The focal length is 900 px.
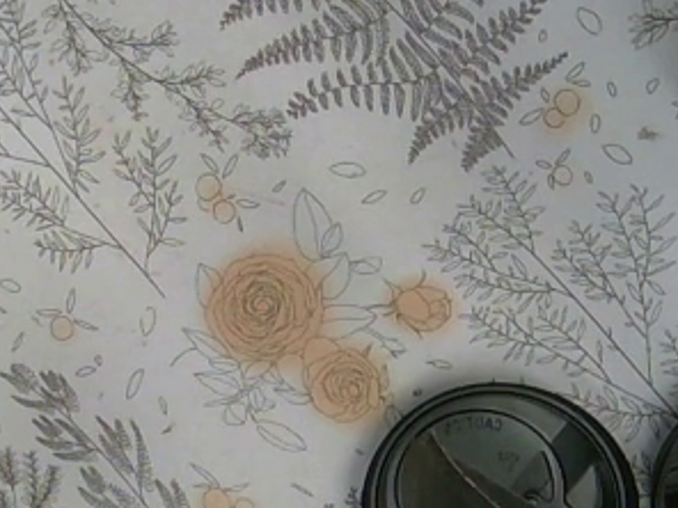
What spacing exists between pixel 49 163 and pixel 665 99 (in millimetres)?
214

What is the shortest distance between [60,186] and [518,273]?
0.168 m

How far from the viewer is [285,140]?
1.070 ft

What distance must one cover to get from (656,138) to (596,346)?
0.073m

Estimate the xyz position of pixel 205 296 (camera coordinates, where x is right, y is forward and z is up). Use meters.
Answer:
(-0.050, 0.330, -0.016)

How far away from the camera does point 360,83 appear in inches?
12.80

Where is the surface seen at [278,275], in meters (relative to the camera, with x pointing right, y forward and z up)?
(-0.023, 0.330, -0.008)

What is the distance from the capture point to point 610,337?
33.3cm

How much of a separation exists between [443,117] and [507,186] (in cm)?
3.2

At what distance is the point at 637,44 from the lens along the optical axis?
12.83 inches

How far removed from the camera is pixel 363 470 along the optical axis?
33.6cm

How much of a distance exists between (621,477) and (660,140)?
0.114m

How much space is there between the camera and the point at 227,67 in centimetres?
32.4

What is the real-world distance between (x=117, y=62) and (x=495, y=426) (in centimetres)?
18.8

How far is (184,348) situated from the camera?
0.331 meters

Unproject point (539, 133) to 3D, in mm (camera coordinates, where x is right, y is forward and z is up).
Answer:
(66, 327, 40)

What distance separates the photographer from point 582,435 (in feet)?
1.084

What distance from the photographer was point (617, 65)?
12.84 inches
